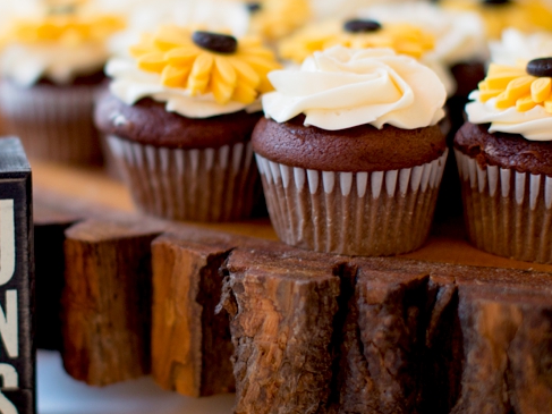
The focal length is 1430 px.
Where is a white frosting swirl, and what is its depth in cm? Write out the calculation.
Position in the image: (356, 90)
Edge pixels: (263, 94), (442, 92)
Span in the image = √((442 - 263)² + (94 - 92)²) = 179 px
Real span ≈ 6.0 cm
Depth = focal length · real span / span in the image = 1430 · 6.0 / 179 = 47.9 cm
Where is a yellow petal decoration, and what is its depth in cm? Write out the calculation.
Position in the image: (367, 40)
Edge pixels: (280, 44), (434, 39)
Span in the image = √((434 - 280)² + (44 - 39)²) = 154 px
Real span ≈ 5.8 cm
Depth = focal length · real span / span in the image = 1430 · 5.8 / 154 = 53.9 cm
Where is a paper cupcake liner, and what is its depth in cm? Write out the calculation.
Position in the image: (351, 208)
Edge pixels: (268, 205), (433, 208)
Span in the image = √((433 - 268)² + (208 - 205)²) = 165 px
Real span ≈ 5.6 cm
Depth = focal length · real span / span in the image = 1430 · 5.6 / 165 = 48.5 cm
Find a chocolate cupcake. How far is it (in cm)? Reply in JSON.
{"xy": [549, 158], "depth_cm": 46.9}
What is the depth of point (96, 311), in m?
0.510
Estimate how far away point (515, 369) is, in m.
0.438
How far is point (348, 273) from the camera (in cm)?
47.2
